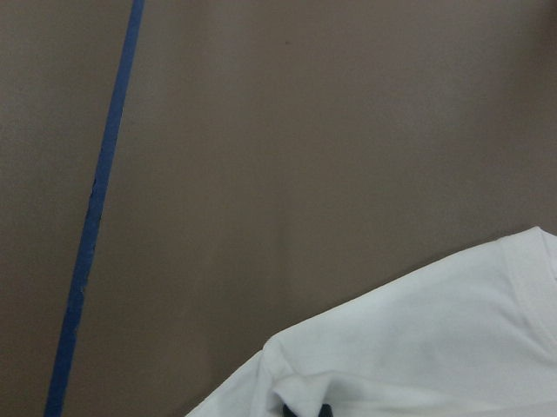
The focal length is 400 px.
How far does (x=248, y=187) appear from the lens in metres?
0.269

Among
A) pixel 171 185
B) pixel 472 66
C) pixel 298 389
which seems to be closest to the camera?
pixel 298 389

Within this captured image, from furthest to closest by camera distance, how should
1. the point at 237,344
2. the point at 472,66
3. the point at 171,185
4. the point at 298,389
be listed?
the point at 472,66 > the point at 171,185 > the point at 237,344 > the point at 298,389

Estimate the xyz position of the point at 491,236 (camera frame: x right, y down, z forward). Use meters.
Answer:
(0.134, 0.016, 0.256)

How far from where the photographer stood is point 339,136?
0.282 m

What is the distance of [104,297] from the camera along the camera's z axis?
245mm

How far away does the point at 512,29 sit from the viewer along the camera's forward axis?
0.314 metres

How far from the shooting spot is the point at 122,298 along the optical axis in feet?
0.804

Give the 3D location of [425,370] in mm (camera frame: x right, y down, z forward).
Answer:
(82, 90, 228)

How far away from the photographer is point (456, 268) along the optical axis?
24.8 cm

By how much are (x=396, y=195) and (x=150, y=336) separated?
176 millimetres

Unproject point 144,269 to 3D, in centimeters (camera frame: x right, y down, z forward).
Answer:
(-8.3, 3.6, 25.1)

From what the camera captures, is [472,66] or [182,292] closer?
[182,292]

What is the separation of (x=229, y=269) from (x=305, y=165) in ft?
0.285

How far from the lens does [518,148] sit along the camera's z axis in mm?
278

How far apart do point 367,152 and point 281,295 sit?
0.114 metres

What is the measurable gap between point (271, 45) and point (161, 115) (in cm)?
10.0

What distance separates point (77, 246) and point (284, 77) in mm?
184

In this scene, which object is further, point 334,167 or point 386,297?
point 334,167

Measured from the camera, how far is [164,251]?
0.255m

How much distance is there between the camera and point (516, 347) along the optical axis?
232mm

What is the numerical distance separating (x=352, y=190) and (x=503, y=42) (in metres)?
0.176

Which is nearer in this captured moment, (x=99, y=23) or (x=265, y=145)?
(x=265, y=145)
